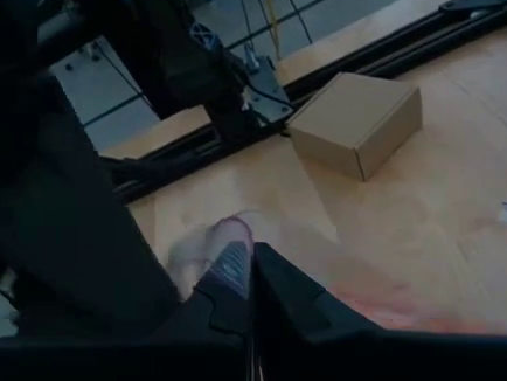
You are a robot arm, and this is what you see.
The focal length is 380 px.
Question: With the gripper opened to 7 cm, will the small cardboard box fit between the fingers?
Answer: no

